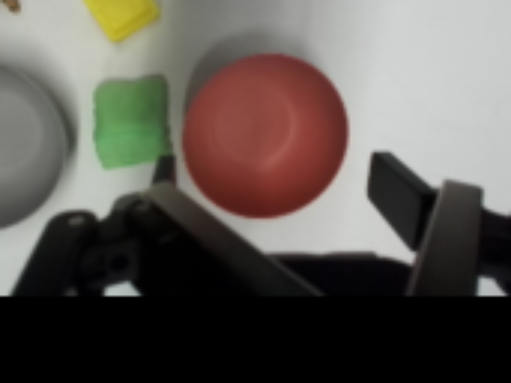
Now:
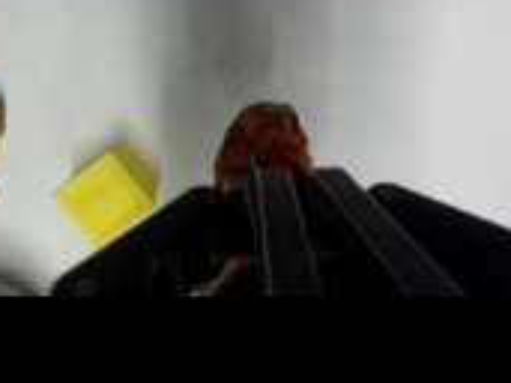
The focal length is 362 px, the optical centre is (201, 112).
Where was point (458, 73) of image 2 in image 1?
out of view
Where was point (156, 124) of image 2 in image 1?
out of view
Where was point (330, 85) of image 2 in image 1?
out of view
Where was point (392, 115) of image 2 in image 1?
out of view
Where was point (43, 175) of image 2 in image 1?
out of view
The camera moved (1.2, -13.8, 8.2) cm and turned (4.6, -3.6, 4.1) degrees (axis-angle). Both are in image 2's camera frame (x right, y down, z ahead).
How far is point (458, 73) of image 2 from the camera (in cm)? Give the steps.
Match in image 1: out of view, so can't triangulate
Depth ~ 32.5 cm
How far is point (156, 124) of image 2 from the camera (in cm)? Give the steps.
Match in image 1: out of view, so can't triangulate
Depth ~ 31.8 cm
